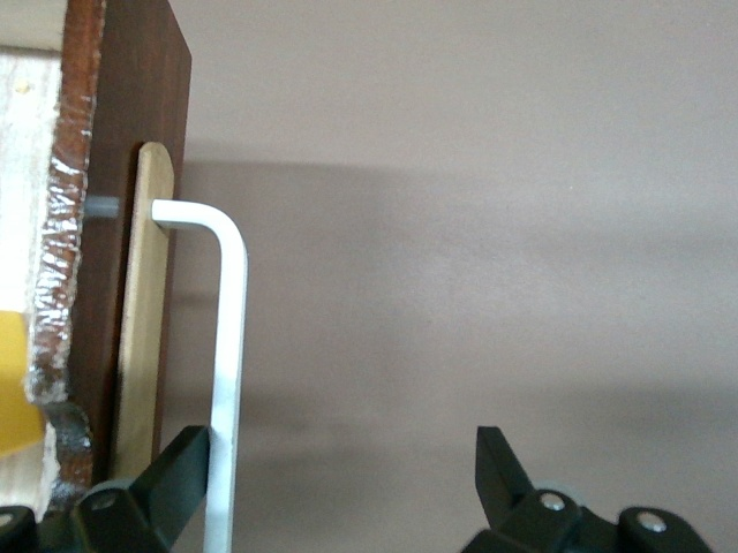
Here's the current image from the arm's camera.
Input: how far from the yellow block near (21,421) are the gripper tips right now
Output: 116 millimeters
